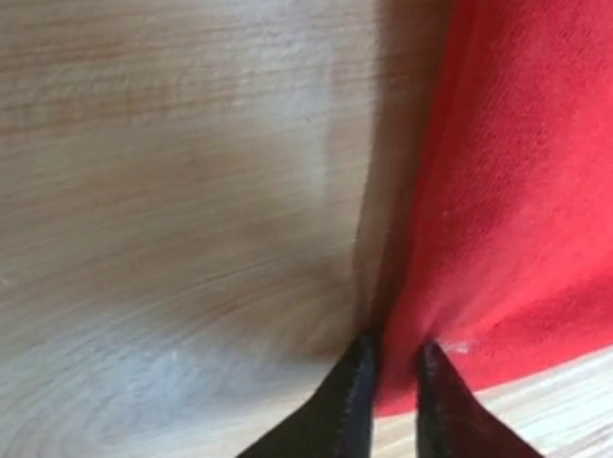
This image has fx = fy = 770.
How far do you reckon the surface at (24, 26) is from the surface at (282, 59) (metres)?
0.030
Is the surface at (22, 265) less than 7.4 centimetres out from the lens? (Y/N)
N
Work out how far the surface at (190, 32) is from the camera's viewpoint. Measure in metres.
0.087
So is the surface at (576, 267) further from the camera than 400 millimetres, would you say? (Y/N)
N
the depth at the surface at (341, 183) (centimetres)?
11.5
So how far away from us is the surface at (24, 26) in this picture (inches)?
3.1
